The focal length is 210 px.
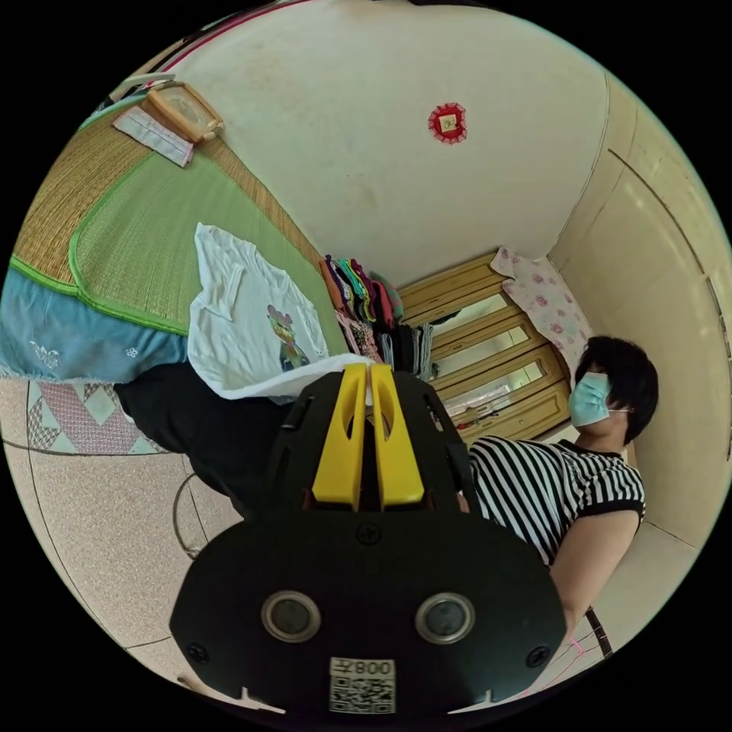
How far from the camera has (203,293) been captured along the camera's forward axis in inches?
17.53

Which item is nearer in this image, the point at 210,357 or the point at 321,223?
the point at 210,357

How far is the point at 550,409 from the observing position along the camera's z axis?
2.017 meters

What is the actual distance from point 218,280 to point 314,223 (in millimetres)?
1416

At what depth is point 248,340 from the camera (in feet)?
1.928

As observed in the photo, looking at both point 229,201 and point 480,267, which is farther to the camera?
point 480,267

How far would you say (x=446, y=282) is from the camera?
2650 millimetres

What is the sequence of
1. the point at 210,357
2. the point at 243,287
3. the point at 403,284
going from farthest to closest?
the point at 403,284 > the point at 243,287 > the point at 210,357

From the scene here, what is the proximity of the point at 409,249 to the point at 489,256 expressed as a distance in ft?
4.281

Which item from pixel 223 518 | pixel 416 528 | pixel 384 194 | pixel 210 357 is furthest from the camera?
pixel 384 194

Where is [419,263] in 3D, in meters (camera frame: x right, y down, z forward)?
(0.658, -1.358, 2.470)

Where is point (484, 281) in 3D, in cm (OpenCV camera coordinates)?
(156.5, -119.3, 247.8)

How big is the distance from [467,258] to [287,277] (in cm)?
263.2

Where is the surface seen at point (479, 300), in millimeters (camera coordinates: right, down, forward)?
(1449, -920, 2480)

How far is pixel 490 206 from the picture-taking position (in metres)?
1.702

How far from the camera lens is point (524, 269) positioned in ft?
7.495

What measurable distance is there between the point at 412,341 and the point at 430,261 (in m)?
1.190

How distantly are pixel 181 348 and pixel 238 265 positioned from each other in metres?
0.423

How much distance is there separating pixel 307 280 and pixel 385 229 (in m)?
1.090

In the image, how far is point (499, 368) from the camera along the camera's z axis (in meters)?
2.331

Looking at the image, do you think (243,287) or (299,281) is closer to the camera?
(243,287)

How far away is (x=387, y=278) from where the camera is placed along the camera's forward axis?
261.7 centimetres

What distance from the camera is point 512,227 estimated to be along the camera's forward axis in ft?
6.730
